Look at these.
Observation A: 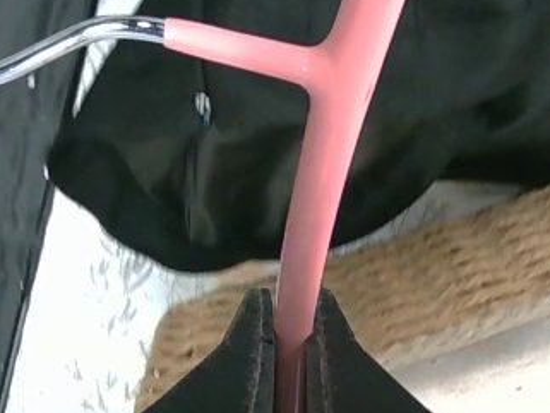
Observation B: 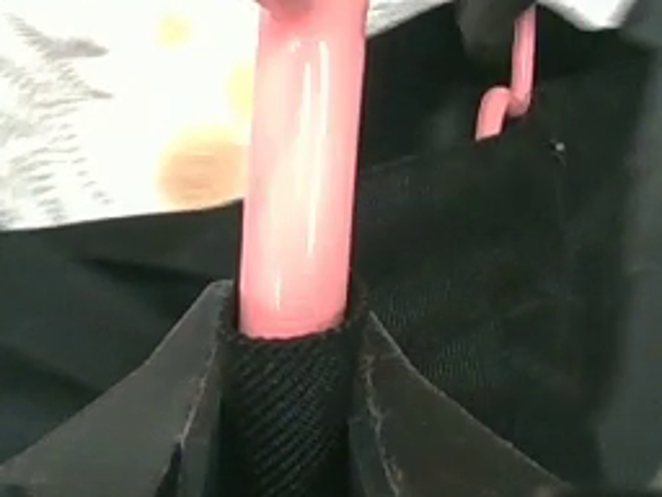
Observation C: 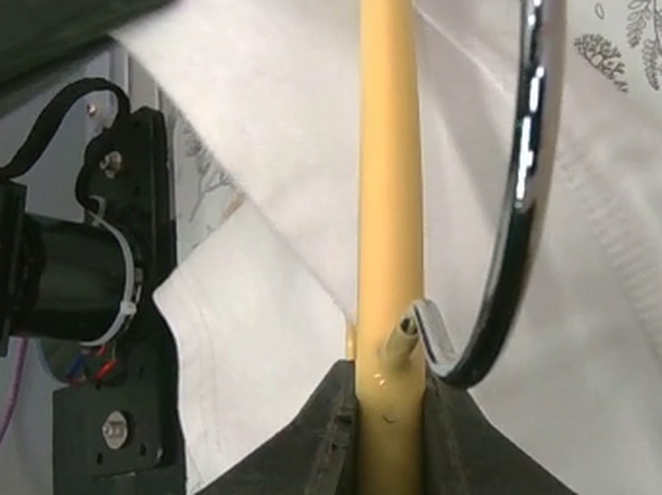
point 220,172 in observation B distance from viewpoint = 16.7 in
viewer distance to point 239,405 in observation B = 4.0 in
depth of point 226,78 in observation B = 16.7 in
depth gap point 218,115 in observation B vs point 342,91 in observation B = 12.6 in
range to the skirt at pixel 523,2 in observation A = 9.1 in
